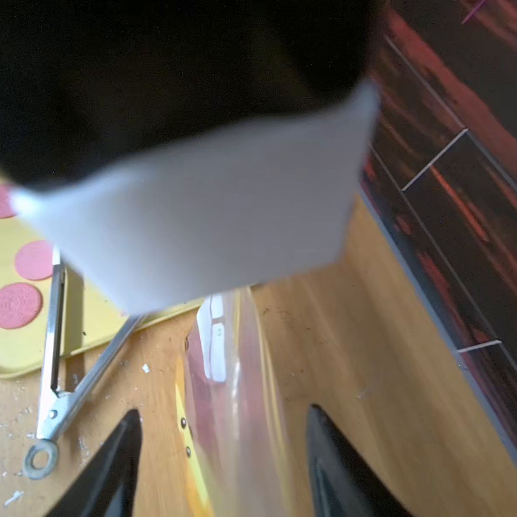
fingers to the yellow tray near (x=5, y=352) forward along the gripper's pointing direction (millimetres)	131
side offset from the jaws to the yellow tray (millimetres)	left by 189
